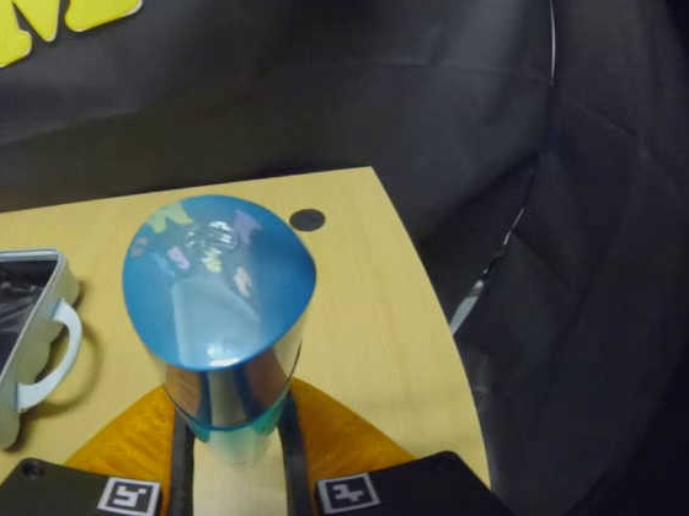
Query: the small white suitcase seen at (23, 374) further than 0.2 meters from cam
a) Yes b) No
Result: a)
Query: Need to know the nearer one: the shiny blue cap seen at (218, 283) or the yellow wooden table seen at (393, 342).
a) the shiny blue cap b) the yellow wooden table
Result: a)
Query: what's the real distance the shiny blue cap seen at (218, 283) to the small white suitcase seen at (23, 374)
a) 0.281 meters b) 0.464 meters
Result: b)
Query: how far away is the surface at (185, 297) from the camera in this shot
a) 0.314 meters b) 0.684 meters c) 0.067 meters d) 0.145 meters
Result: c)
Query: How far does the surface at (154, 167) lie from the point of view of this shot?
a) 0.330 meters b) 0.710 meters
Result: b)
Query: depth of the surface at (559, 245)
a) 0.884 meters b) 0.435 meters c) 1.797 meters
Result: a)
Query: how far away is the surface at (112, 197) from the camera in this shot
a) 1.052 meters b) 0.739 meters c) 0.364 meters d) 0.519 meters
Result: b)
